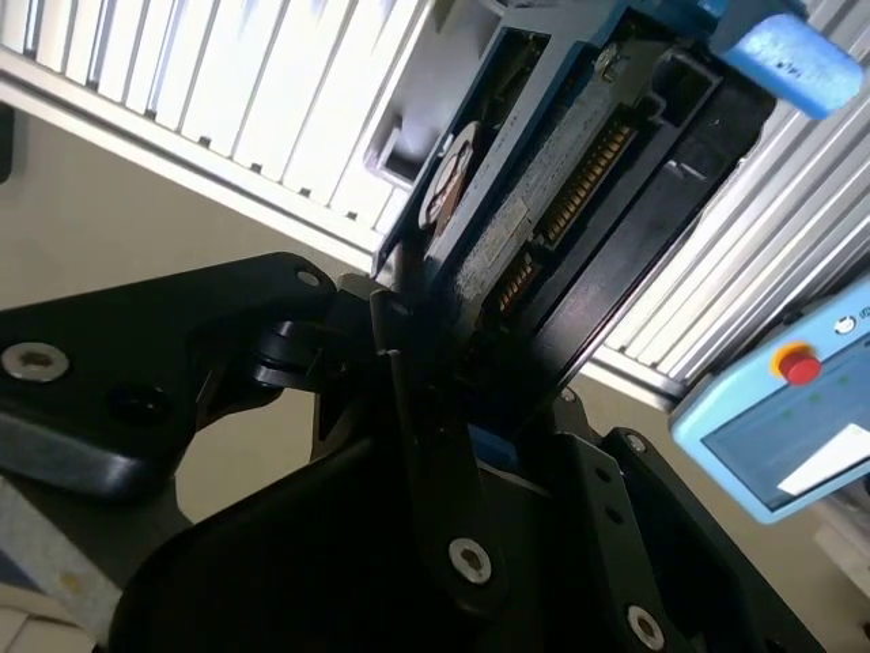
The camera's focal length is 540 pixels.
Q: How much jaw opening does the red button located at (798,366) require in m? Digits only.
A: 0.029
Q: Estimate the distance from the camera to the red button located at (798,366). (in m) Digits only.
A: 0.459
